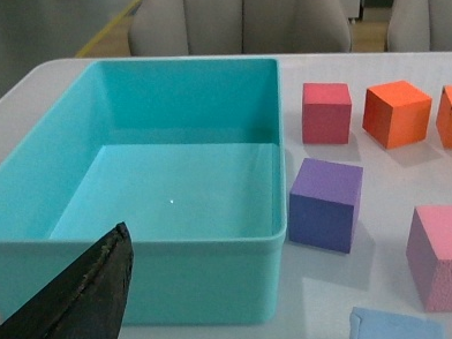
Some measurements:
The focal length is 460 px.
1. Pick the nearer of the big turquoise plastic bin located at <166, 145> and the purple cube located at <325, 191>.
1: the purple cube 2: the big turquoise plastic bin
1: the purple cube
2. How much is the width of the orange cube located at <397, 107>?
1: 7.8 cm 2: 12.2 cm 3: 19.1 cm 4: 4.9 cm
1: 7.8 cm
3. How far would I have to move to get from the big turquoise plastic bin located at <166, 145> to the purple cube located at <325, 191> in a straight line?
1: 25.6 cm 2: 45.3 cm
1: 25.6 cm
